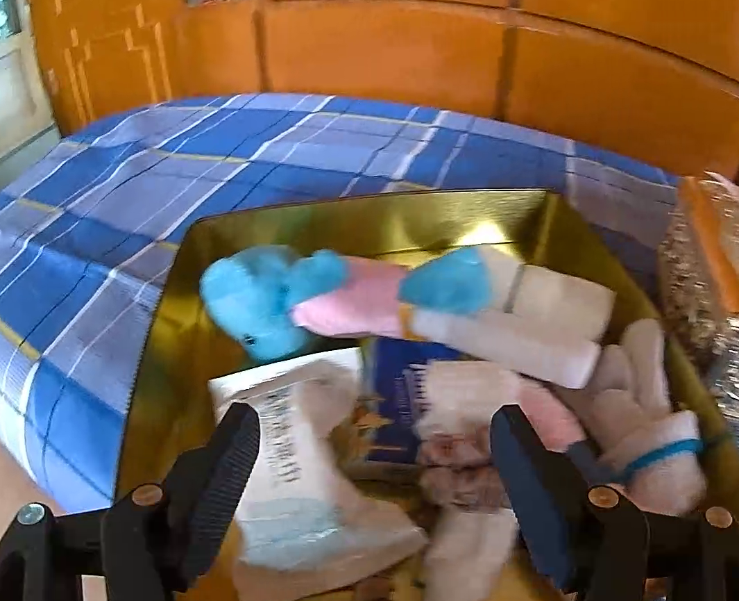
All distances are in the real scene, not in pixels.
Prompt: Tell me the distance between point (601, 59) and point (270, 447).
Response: Roughly 57.3 centimetres in a straight line.

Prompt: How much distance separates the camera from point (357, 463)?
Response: Around 18.0 centimetres.

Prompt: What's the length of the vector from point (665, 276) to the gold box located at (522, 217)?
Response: They're about 12.4 centimetres apart.

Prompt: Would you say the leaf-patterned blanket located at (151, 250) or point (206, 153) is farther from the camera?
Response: This image doesn't seem to have a leaf-patterned blanket in it.

